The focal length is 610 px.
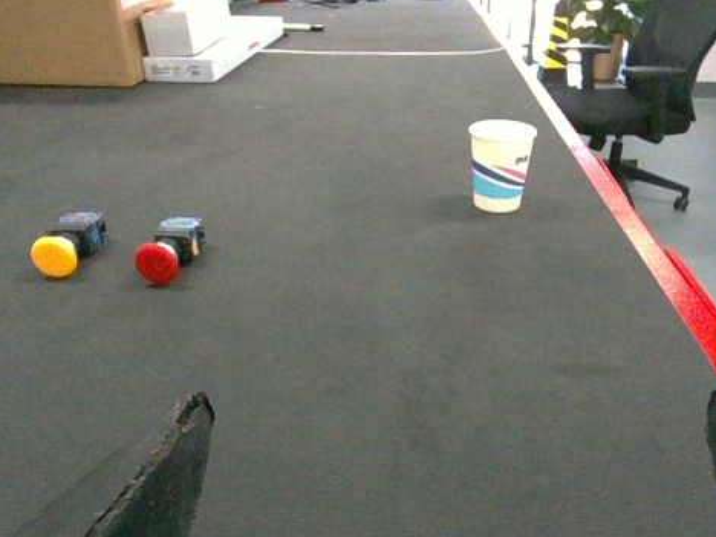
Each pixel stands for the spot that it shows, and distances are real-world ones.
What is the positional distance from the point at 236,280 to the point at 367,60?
0.97 meters

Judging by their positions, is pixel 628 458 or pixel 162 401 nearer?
pixel 628 458

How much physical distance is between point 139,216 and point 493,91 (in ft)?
2.37

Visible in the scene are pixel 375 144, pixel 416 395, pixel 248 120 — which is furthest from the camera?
pixel 248 120

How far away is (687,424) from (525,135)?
14.21 inches

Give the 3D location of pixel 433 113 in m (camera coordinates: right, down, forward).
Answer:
(0.127, -0.259, 1.027)

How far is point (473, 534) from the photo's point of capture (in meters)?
0.33

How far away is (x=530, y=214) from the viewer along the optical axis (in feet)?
2.25

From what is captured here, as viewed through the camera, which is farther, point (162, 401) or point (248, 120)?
point (248, 120)

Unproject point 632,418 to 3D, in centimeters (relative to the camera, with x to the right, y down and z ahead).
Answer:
(18.7, 10.2, 40.3)

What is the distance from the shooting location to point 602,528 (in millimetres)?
332

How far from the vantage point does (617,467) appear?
0.37 m

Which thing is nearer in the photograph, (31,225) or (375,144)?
(31,225)

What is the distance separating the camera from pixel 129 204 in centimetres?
73.3

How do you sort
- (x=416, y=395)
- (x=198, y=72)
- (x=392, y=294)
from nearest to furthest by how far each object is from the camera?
(x=416, y=395) < (x=392, y=294) < (x=198, y=72)

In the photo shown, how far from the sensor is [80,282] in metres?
0.58

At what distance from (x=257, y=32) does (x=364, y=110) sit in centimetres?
58.2

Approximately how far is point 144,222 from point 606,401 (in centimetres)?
50.8

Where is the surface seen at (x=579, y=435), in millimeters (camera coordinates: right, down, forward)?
(145, 110, 391)

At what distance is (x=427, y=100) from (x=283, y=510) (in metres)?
0.88

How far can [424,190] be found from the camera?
2.476ft

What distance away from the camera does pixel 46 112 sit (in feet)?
3.54

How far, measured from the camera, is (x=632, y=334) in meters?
0.48
